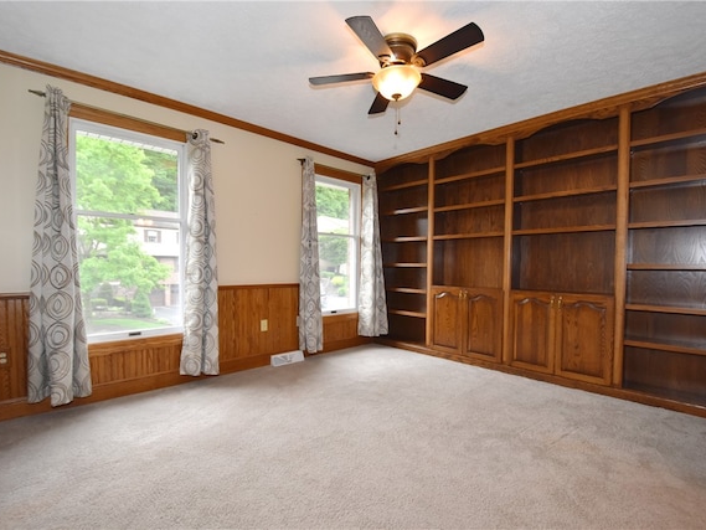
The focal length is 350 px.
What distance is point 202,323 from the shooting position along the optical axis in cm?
318

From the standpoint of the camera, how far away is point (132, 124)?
2.95m

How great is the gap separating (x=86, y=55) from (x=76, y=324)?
74.0 inches

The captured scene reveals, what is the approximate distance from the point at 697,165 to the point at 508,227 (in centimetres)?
151

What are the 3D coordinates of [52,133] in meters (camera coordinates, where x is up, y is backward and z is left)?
(0.92, -2.51, 2.10)

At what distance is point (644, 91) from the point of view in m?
2.77

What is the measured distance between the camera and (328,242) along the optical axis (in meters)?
4.58

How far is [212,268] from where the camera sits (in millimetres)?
3227

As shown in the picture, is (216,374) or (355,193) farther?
(355,193)

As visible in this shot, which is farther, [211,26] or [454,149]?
[454,149]

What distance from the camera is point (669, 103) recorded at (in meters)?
2.95

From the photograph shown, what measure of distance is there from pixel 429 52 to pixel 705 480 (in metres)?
2.67

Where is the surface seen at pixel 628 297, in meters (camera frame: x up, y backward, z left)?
(-0.29, -3.12, -2.46)

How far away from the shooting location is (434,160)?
4374 millimetres

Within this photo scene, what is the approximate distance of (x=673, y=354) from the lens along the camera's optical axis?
9.68 ft

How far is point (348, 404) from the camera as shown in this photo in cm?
278

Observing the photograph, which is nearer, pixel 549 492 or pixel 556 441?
pixel 549 492

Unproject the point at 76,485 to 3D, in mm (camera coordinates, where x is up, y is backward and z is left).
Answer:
(-1075, -1748, 1345)

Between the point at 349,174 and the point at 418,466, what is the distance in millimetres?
3597

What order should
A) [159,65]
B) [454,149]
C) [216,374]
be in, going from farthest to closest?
[454,149] → [216,374] → [159,65]

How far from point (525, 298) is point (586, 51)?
7.04 ft

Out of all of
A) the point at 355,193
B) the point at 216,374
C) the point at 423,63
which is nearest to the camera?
the point at 423,63

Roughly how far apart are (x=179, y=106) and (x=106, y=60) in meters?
0.68
